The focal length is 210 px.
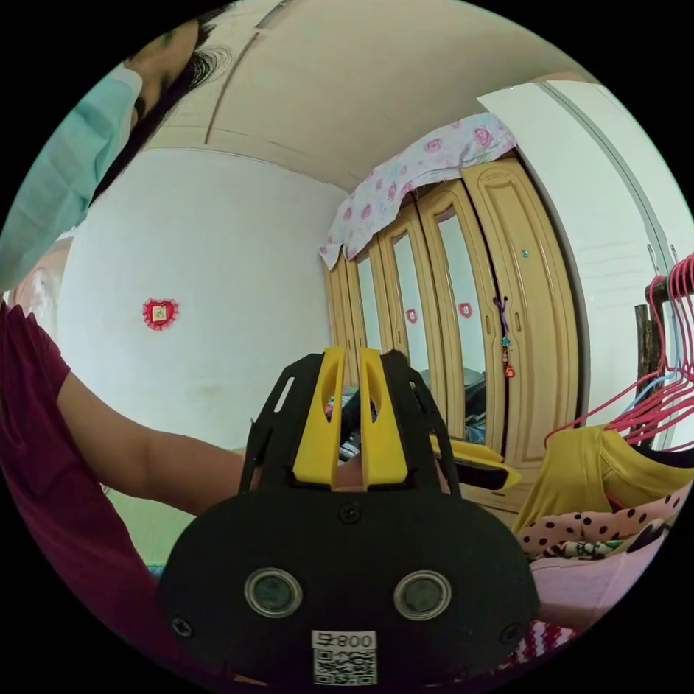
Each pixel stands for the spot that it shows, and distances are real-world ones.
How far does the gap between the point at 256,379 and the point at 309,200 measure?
273.7 centimetres

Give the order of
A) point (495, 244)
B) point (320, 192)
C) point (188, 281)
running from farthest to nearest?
point (320, 192), point (188, 281), point (495, 244)

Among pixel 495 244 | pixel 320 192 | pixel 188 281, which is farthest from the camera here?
pixel 320 192

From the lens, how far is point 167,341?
66.11 inches

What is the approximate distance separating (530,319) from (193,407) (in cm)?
315.8

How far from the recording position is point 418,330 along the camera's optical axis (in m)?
2.034

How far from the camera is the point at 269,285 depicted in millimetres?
2428

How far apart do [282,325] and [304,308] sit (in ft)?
1.307

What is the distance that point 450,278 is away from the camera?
169.3 cm

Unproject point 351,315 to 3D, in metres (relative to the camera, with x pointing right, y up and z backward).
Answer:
(0.058, 0.402, -2.643)

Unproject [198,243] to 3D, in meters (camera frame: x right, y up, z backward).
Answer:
(-1.684, 1.188, -1.849)

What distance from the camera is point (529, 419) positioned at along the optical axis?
1133mm

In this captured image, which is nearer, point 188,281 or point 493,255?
point 493,255

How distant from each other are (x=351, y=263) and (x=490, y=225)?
1.693 metres

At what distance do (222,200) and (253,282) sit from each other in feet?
3.934

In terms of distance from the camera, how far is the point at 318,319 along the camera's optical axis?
9.395 ft

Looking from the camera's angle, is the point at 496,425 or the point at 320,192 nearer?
the point at 496,425

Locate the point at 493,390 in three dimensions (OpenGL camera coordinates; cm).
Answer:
(116.5, -33.8, -138.1)

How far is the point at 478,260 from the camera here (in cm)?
137.5

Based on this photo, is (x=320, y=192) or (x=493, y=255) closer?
(x=493, y=255)

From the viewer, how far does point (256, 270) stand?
231.2 centimetres

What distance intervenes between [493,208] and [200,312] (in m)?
2.911

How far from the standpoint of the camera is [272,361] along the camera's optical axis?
244.1cm
